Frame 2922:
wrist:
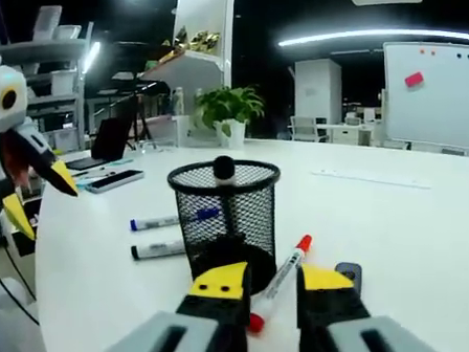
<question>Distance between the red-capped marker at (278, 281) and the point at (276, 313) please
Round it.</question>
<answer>3cm</answer>
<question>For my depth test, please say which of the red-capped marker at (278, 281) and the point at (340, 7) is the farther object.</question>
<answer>the point at (340, 7)</answer>
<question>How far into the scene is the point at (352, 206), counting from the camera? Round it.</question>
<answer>31cm</answer>
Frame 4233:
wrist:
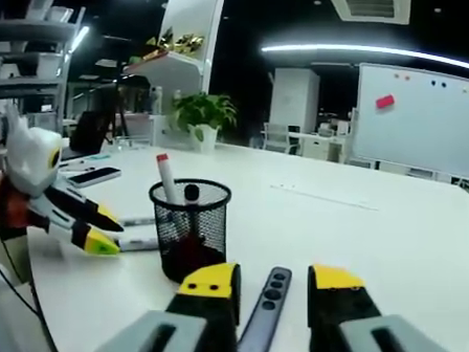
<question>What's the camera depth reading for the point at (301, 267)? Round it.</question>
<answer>25cm</answer>
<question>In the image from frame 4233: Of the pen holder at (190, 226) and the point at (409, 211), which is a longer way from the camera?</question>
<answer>the point at (409, 211)</answer>
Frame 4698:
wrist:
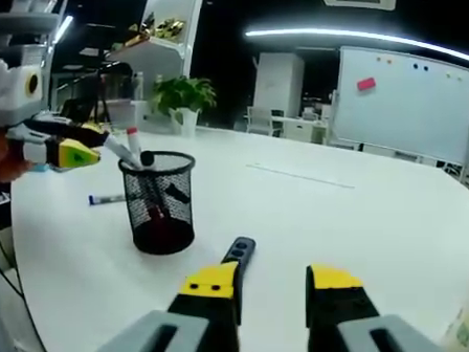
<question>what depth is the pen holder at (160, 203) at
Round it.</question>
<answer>21cm</answer>
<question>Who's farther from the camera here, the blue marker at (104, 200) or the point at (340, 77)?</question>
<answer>the point at (340, 77)</answer>
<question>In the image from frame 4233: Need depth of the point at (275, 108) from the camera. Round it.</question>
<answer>589cm</answer>
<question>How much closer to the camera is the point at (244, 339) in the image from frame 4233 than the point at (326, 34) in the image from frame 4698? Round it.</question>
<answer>372cm</answer>
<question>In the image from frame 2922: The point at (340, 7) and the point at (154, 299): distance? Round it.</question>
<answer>379cm</answer>
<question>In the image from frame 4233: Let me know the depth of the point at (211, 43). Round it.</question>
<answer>130cm</answer>
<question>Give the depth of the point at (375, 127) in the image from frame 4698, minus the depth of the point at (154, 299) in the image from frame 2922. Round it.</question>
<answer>89cm</answer>
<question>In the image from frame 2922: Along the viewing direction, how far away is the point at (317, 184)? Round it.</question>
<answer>44cm</answer>
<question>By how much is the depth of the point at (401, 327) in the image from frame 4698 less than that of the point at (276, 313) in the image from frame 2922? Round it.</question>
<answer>10cm</answer>
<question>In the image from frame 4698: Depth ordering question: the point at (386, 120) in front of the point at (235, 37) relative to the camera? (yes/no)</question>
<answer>yes</answer>
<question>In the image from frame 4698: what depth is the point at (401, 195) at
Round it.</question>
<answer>42cm</answer>
